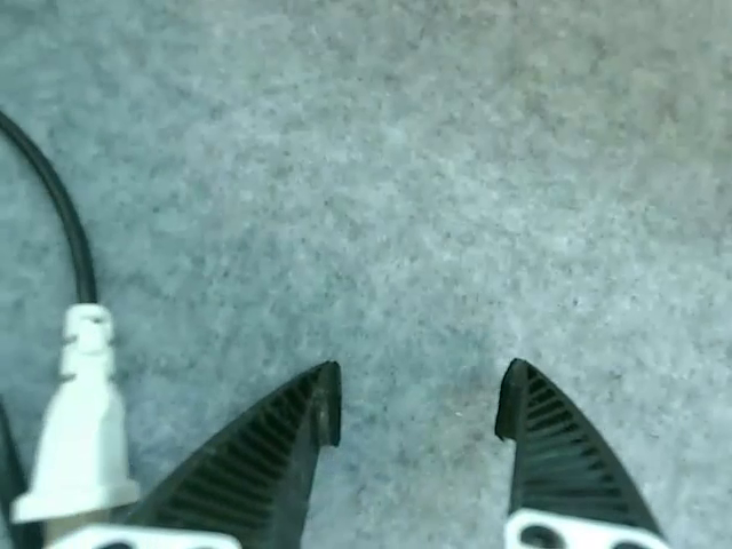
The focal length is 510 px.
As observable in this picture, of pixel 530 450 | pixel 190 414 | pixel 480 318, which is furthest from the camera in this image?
pixel 480 318

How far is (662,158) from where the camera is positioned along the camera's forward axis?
17.9cm

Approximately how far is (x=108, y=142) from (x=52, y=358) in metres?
0.055

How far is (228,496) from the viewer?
8.5 centimetres

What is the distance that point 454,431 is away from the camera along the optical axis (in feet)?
0.464

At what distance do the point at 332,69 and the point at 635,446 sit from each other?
144 millimetres

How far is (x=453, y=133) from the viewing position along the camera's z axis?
15.9 cm

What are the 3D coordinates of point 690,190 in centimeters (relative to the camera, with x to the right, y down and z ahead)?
(10.8, -2.9, 18.0)

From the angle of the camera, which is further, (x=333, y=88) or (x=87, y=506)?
(x=333, y=88)

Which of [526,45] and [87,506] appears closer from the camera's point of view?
[87,506]

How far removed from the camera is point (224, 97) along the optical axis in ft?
0.465

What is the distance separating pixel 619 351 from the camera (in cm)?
16.0

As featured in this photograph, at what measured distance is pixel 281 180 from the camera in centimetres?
14.2

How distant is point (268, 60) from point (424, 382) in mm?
101

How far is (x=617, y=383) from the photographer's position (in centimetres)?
15.7

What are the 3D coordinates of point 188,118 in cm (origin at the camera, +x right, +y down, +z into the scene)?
(-5.1, -4.2, 13.8)

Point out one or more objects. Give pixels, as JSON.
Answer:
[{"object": "loose plug", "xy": [81, 434]}]

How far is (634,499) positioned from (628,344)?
0.283ft
